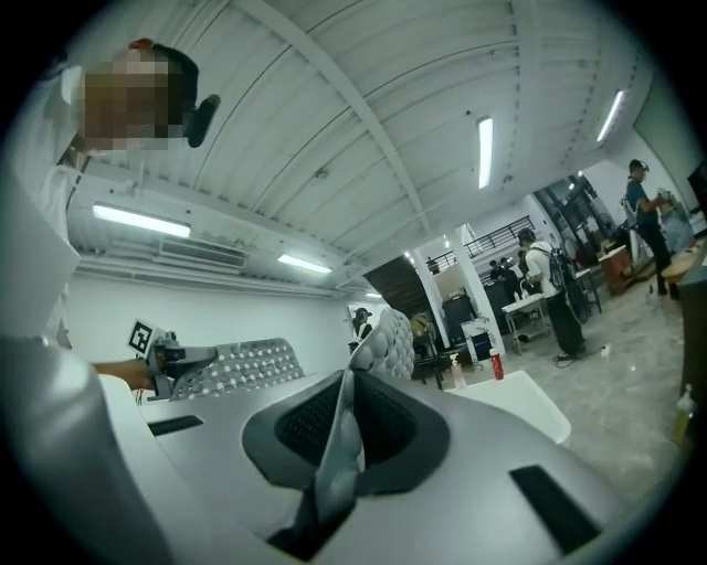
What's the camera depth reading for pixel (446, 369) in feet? 9.1 ft
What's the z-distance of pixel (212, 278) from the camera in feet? 6.9 ft
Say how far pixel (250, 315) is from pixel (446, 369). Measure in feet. 12.8 ft
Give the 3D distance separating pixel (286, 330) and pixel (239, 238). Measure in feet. 7.1 ft
